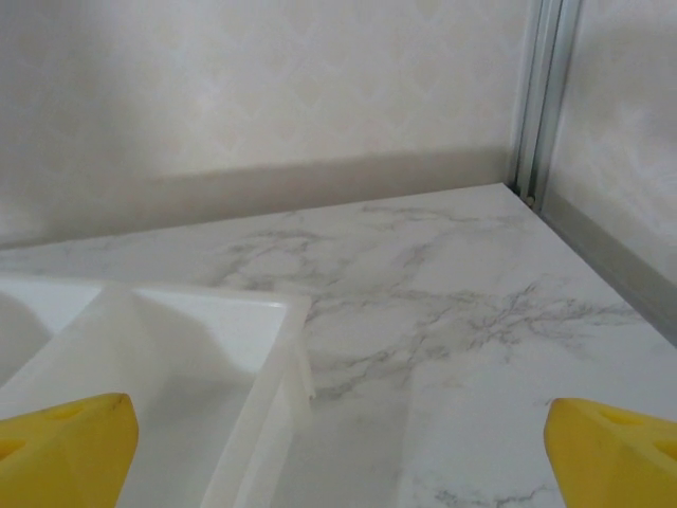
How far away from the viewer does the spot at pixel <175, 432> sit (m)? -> 0.254
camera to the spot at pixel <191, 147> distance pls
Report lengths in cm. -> 45.0
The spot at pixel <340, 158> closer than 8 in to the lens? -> no
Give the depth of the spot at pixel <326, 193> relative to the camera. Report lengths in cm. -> 50.3
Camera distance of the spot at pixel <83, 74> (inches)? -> 15.5
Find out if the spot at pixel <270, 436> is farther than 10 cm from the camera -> yes
